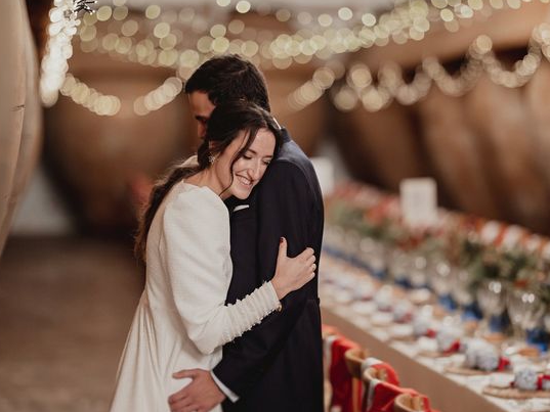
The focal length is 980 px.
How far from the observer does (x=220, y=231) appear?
8.78ft

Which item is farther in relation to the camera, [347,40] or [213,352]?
[347,40]

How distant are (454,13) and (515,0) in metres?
1.29

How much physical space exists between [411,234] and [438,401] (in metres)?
3.04

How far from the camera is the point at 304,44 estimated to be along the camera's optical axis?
1085 cm

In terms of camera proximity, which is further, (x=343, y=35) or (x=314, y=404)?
(x=343, y=35)

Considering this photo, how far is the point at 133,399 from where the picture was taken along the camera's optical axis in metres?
2.76

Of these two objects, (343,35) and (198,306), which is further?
(343,35)

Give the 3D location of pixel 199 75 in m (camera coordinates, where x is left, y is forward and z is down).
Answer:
(0.23, 2.95, -0.39)

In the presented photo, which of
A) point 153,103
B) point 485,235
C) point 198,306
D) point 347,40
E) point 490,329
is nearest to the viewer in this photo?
point 198,306

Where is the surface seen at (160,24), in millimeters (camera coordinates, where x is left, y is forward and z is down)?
(1391, 11989, -2211)

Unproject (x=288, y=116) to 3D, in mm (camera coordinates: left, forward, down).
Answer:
(-196, 14453, -1323)

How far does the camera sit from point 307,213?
9.25 feet

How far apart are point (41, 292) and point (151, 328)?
26.5ft

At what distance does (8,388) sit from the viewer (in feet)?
21.6

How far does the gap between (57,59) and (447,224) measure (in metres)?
3.46

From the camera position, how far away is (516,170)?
9.67 m

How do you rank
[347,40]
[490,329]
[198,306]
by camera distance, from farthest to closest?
[347,40], [490,329], [198,306]

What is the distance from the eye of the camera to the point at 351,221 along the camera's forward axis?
8175 millimetres

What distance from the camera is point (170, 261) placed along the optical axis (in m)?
2.64

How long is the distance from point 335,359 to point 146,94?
436 inches

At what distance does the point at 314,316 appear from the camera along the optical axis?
2.88 metres

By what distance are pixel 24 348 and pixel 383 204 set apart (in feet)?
12.5
